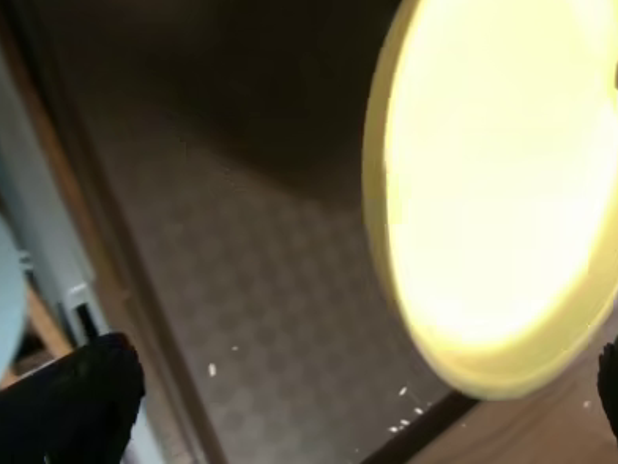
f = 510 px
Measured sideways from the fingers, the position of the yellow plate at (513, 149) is 2.6 inches to the right.
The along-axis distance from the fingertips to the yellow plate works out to 5.4 inches.
